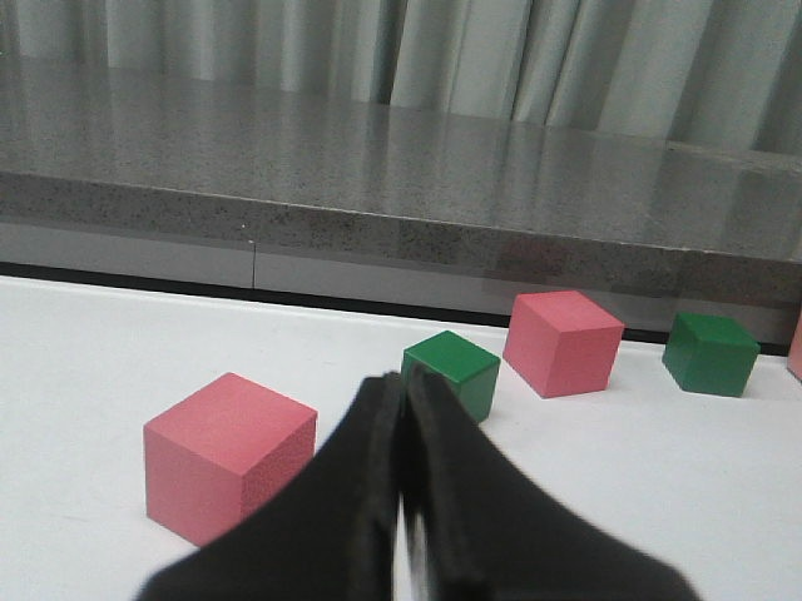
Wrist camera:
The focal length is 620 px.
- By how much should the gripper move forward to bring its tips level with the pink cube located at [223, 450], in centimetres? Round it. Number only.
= 15
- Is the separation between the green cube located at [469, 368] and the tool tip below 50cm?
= yes
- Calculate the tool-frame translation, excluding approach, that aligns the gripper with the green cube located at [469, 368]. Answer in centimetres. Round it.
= right by 5, down by 13
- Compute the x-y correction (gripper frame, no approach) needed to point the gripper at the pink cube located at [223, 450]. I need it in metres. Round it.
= left by 0.08, down by 0.11
